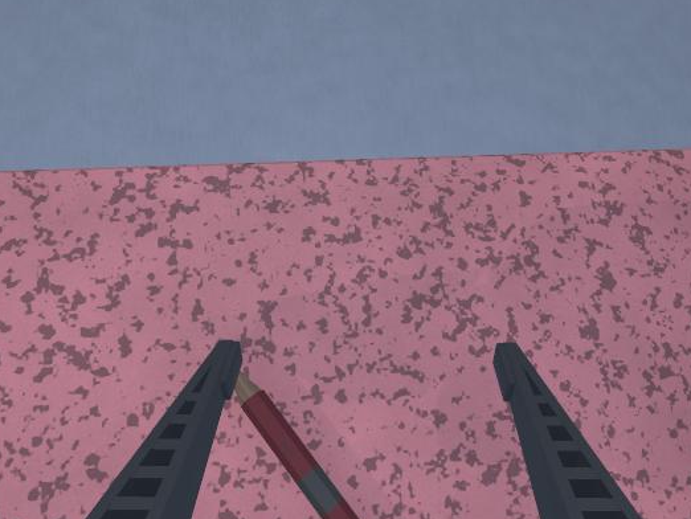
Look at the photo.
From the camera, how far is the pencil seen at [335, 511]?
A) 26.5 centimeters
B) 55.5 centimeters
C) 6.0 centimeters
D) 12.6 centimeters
D) 12.6 centimeters
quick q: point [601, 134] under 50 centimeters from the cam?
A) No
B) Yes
A) No
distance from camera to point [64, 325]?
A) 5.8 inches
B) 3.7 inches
A) 5.8 inches
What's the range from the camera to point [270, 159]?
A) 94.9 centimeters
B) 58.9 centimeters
A) 94.9 centimeters
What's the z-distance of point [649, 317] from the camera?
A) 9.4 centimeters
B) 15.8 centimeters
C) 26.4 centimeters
B) 15.8 centimeters
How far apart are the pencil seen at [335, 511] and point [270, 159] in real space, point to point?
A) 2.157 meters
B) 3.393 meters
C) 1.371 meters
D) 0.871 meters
D) 0.871 meters
